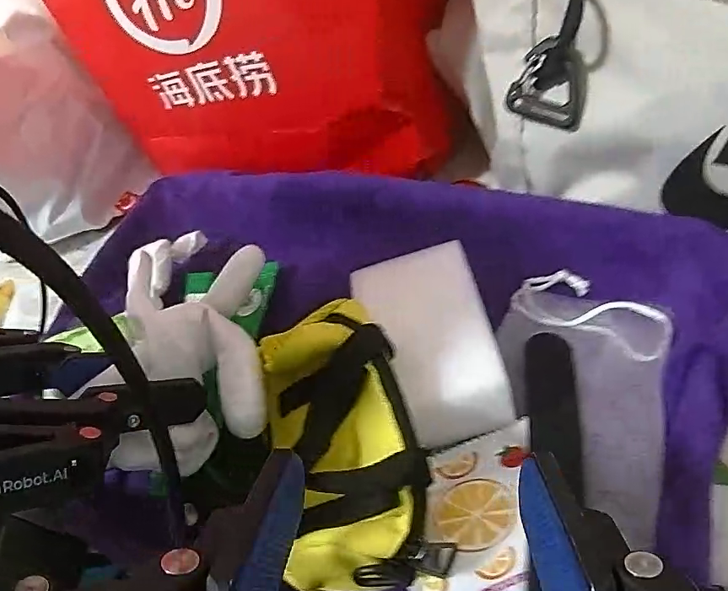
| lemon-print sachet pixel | [478, 517] |
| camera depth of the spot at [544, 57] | 192 millimetres. |
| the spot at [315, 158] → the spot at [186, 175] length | 92 millimetres. |
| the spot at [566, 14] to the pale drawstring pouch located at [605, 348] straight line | 138 millimetres. |
